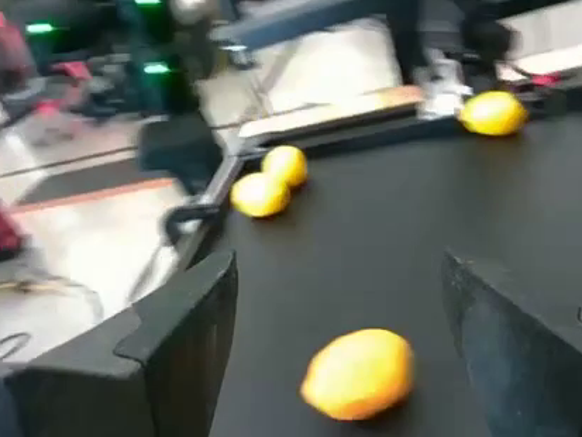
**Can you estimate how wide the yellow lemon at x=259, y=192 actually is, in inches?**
2.1 in

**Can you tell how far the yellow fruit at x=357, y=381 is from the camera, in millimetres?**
305 mm

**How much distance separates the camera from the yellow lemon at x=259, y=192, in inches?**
22.9 in

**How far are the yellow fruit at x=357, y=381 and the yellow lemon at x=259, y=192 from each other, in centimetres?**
31.6 cm

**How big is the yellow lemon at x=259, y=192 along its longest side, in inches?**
3.0 in

